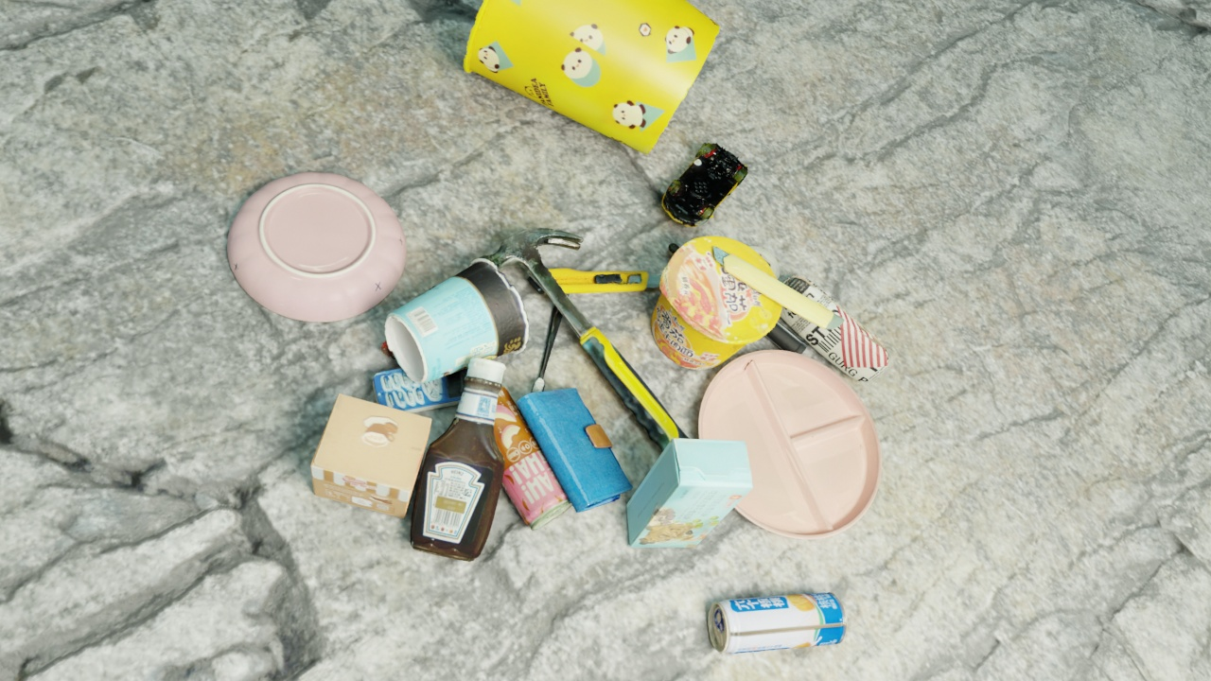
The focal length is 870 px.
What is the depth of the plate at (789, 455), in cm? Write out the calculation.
Edge pixels: (786, 351), (788, 536)
True size across the line of sight ≈ 21.6 cm
Size in pixels = sqrt((788 - 786)^2 + (536 - 351)^2) = 185 px
Depth = focal length * true size / size in pixels = 870 * 21.6 / 185 = 101.6 cm
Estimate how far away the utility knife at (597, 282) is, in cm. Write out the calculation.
Edge pixels: (555, 280), (658, 284)
True size across the line of sight ≈ 12.4 cm
Size in pixels = sqrt((658 - 555)^2 + (284 - 280)^2) = 103 px
Depth = focal length * true size / size in pixels = 870 * 12.4 / 103 = 104.7 cm
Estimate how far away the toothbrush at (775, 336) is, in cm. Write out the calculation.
Edge pixels: (672, 243), (803, 353)
True size across the line of sight ≈ 21.3 cm
Size in pixels = sqrt((803 - 672)^2 + (353 - 243)^2) = 171 px
Depth = focal length * true size / size in pixels = 870 * 21.3 / 171 = 108.4 cm
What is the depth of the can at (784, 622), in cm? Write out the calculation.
Edge pixels: (707, 628), (844, 616)
True size across the line of sight ≈ 14.2 cm
Size in pixels = sqrt((844 - 707)^2 + (628 - 616)^2) = 138 px
Depth = focal length * true size / size in pixels = 870 * 14.2 / 138 = 89.5 cm
